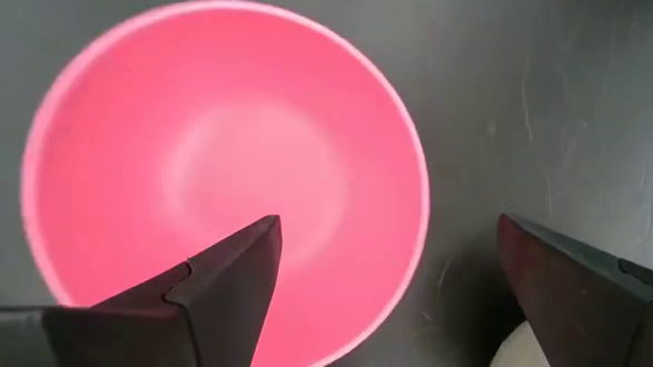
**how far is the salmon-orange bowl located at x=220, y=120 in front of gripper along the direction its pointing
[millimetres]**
Still 95 mm.

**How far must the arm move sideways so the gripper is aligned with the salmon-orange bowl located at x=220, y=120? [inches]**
3.4 in to the left, approximately.

